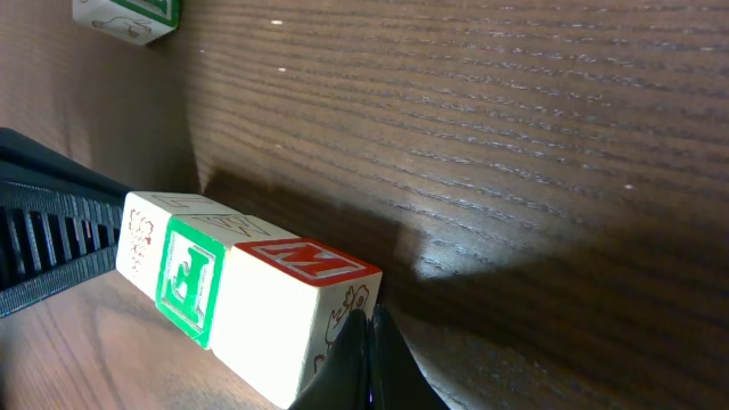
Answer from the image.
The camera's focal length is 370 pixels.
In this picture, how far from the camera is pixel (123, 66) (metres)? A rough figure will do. Around 0.19 metres
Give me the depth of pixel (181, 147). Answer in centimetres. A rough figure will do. Around 16 centimetres
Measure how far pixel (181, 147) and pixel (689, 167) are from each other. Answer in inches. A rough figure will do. Around 7 inches
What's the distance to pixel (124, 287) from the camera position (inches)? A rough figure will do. Around 7 inches
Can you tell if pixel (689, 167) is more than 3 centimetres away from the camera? Yes
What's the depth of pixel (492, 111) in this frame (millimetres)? Around 89 millimetres
